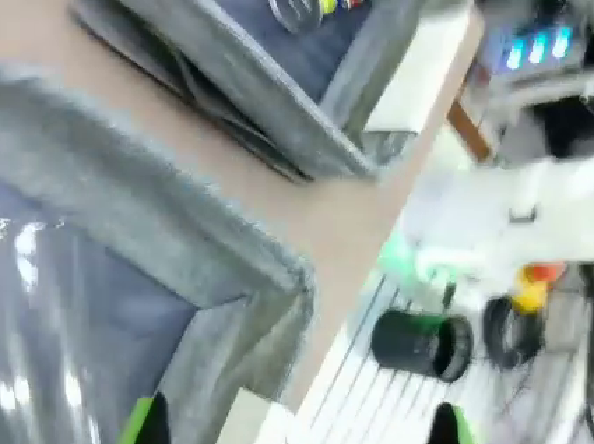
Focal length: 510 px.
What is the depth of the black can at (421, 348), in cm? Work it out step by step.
Real size ≈ 7.1 cm
Edges: (419, 373), (425, 315)
Apparent size = √((425 - 419)² + (373 - 315)²) = 58 px
Distance from the camera = focal length × real size / apparent size = 510 × 7.1 / 58 = 62.4 cm
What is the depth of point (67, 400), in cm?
29.2
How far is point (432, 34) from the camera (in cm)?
35.2
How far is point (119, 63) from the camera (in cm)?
30.0
